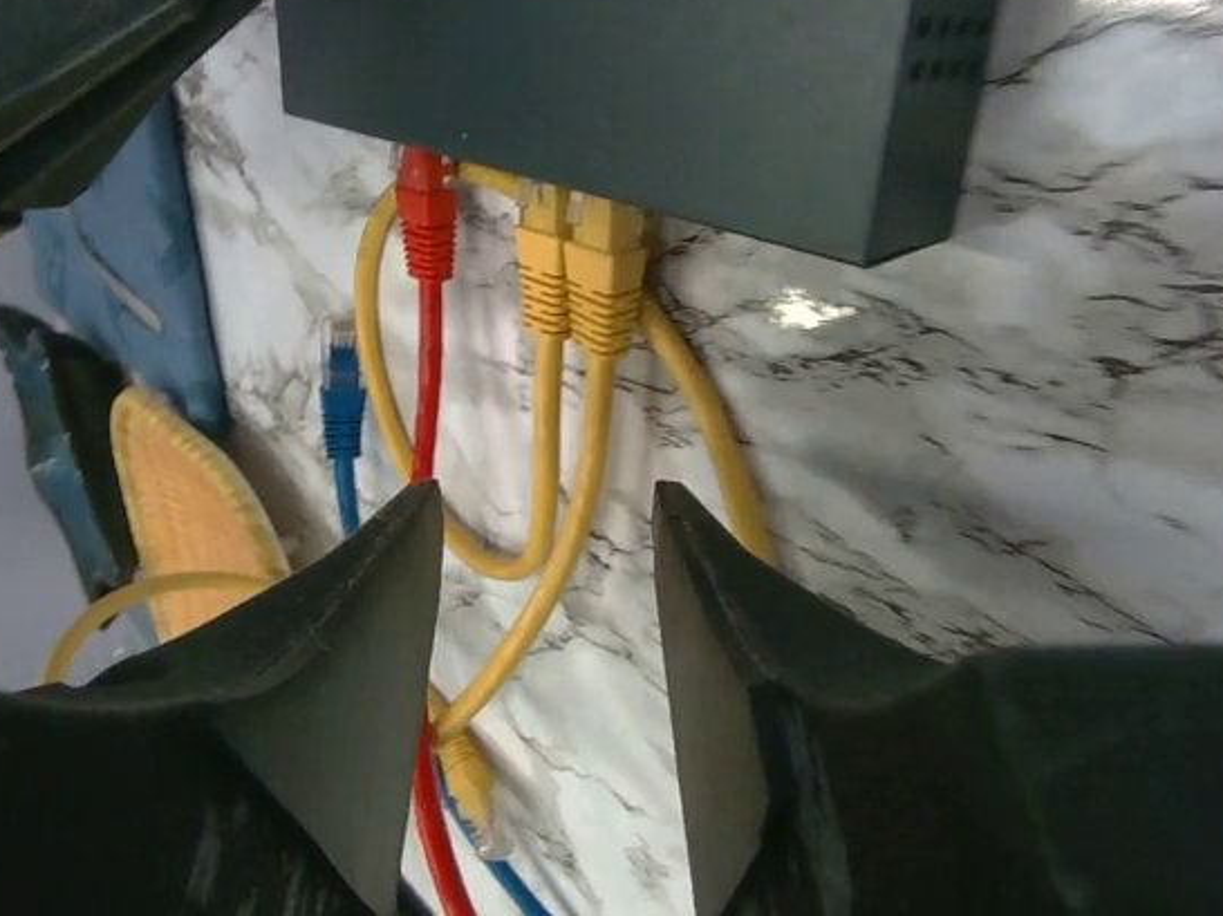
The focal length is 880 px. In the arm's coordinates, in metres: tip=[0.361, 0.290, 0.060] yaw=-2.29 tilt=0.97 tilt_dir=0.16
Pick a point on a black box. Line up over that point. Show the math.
Black box: pixel (722, 32)
Going straight down, the gripper lands at: (702, 438)
Error right in the image ≈ 0.025 m
Error up in the image ≈ 0.073 m
Image right, in the arm's axes = (cos(yaw), sin(yaw)) = (cos(-2.29), sin(-2.29)) = (-0.659, -0.752)
Image up, in the arm's axes = (-sin(yaw), cos(yaw)) = (0.752, -0.659)
Move = error right · image right + error up · image up = 0.025 · (-0.659, -0.752) + 0.073 · (0.752, -0.659) = (0.038, -0.067) m
Target = tip + move = (0.361, 0.290) + (0.038, -0.067) = (0.399, 0.223) m
Length of the move = √(0.038² + (-0.067)²) = 0.077 m
Lined up before moving (within 0.02 m)? 0.077 ≥ 0.02, so no
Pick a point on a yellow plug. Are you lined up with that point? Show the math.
Yellow plug: pixel (603, 249)
Going straight down, the gripper lands at: (702, 438)
Error right in the image ≈ -0.010 m
Error up in the image ≈ 0.038 m
Image right, in the arm's axes = (cos(yaw), sin(yaw)) = (cos(-2.29), sin(-2.29)) = (-0.659, -0.752)
Image up, in the arm's axes = (-sin(yaw), cos(yaw)) = (0.752, -0.659)
Move = error right · image right + error up · image up = -0.010 · (-0.659, -0.752) + 0.038 · (0.752, -0.659) = (0.035, -0.018) m
Target = tip + move = (0.361, 0.290) + (0.035, -0.018) = (0.396, 0.272) m
Length of the move = √(0.035² + (-0.018)²) = 0.039 m
Lined up (within 0.02 m)? 0.039 ≥ 0.02, so no
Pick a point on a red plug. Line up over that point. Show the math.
Red plug: pixel (428, 198)
Going straight down, the gripper lands at: (702, 438)
Error right in the image ≈ -0.064 m
Error up in the image ≈ 0.043 m
Image right, in the arm's axes = (cos(yaw), sin(yaw)) = (cos(-2.29), sin(-2.29)) = (-0.659, -0.752)
Image up, in the arm's axes = (-sin(yaw), cos(yaw)) = (0.752, -0.659)
Move = error right · image right + error up · image up = -0.064 · (-0.659, -0.752) + 0.043 · (0.752, -0.659) = (0.075, 0.020) m
Target = tip + move = (0.361, 0.290) + (0.075, 0.020) = (0.436, 0.310) m
Length of the move = √(0.075² + 0.020²) = 0.078 m
Lined up before moving (within 0.02 m)? 0.078 ≥ 0.02, so no
